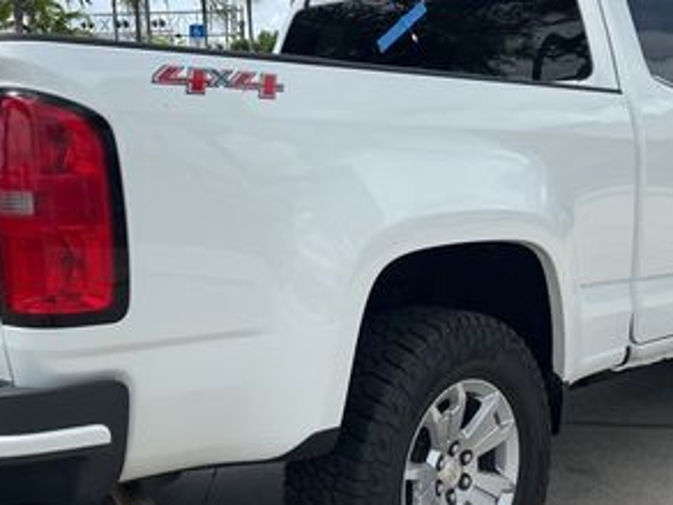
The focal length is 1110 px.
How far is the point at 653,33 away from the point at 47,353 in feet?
8.69

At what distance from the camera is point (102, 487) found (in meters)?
2.37

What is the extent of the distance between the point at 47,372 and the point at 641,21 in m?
2.61

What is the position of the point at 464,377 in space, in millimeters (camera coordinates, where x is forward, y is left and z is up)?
(3036, -353, -342)

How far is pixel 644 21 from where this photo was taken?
13.1 ft

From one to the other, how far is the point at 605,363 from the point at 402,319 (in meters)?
0.99

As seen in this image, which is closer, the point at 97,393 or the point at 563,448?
the point at 97,393

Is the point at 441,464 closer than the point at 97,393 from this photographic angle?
No

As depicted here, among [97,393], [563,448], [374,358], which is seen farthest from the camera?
[563,448]

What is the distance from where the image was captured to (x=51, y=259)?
2.31 m

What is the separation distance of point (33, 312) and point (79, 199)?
0.25 metres

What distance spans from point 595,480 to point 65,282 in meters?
2.70

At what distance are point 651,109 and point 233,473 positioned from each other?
7.30ft

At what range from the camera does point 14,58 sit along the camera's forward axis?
2289 mm

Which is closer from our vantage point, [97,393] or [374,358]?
[97,393]

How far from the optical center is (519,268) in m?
3.45

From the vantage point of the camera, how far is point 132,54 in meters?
2.37

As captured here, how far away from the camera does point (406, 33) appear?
4343mm

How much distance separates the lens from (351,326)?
271 centimetres

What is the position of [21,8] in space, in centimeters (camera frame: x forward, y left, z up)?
(1907, 527, 410)

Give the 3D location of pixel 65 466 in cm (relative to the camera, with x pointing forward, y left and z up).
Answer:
(233, 56, -44)

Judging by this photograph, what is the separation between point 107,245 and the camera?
2321mm

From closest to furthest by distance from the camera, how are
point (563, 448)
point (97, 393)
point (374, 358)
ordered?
point (97, 393) → point (374, 358) → point (563, 448)
